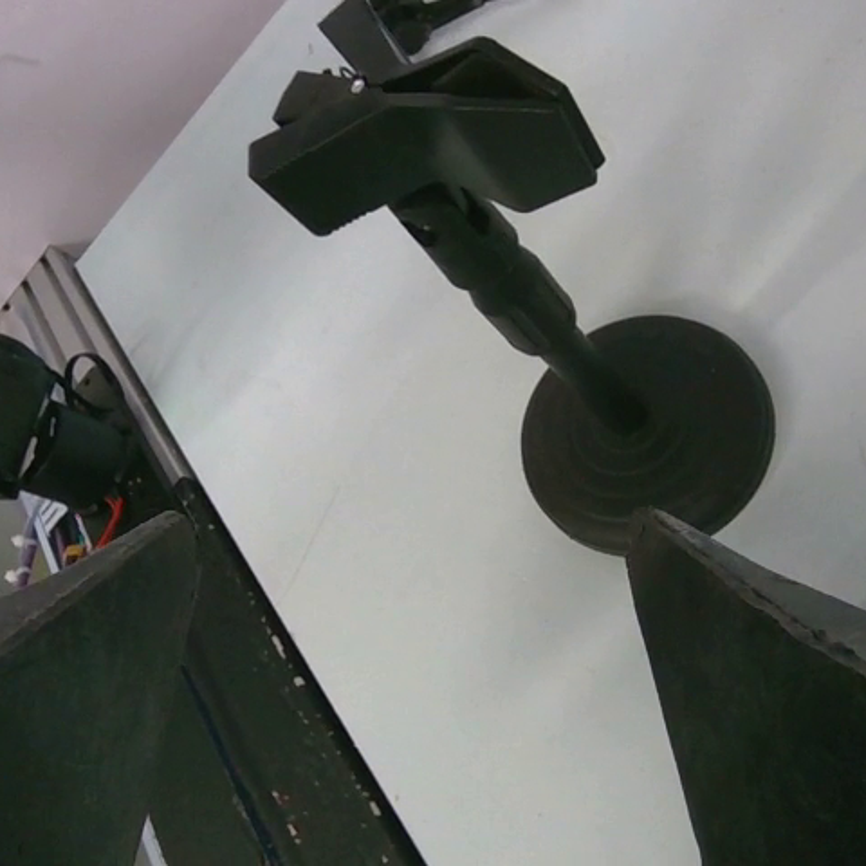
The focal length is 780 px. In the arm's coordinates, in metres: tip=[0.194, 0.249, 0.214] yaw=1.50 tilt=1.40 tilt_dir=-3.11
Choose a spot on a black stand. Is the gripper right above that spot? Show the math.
Black stand: at (648, 415)
Going straight down, the gripper lands at: (692, 682)
Offset right in the image: about 0.004 m
Offset up in the image: about 0.107 m
Image right, in the arm's axes = (cos(yaw), sin(yaw)) = (cos(1.50), sin(1.50)) = (0.071, 0.997)
Image up, in the arm's axes = (-sin(yaw), cos(yaw)) = (-0.997, 0.071)
Move = offset right * image right + offset up * image up = 0.004 * (0.071, 0.997) + 0.107 * (-0.997, 0.071) = (-0.106, 0.012) m
New position = tip + move = (0.194, 0.249) + (-0.106, 0.012) = (0.088, 0.261) m
Distance to move = sqrt((-0.106)^2 + 0.012^2) = 0.107 m
Lined up (within 0.02 m)? 0.107 >= 0.02, so no
